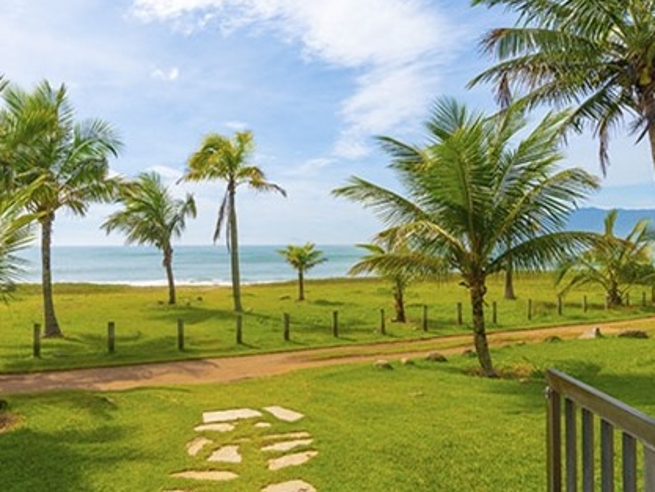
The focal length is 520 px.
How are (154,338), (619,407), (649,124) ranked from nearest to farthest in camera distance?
(619,407)
(649,124)
(154,338)

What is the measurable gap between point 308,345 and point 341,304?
32.2ft

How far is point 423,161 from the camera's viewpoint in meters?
9.69

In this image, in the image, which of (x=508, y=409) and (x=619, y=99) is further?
(x=619, y=99)

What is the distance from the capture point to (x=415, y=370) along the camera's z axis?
9561 mm

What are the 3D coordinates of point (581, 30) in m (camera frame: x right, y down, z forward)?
(5.29, -4.50, 11.19)

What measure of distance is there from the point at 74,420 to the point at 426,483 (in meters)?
4.69

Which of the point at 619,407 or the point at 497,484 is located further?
the point at 497,484

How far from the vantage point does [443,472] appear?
4.59m

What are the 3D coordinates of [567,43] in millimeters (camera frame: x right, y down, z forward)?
(5078, -4303, 11346)

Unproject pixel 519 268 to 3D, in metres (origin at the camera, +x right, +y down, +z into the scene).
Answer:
(3.44, 0.41, 9.54)

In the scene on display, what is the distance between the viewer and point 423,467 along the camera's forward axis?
4.70 meters

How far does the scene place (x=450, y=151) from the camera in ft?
28.0

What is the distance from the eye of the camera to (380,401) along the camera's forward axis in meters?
7.27

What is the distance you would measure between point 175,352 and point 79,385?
3255mm

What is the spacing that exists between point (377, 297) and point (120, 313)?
12.0 meters

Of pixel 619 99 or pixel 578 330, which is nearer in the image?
pixel 619 99

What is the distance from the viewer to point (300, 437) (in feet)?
18.6

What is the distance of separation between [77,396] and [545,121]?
894cm

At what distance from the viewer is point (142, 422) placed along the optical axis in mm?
6488

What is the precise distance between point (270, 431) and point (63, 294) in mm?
31984

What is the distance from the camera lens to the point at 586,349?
10.9 m

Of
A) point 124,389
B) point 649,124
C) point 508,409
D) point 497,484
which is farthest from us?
point 649,124
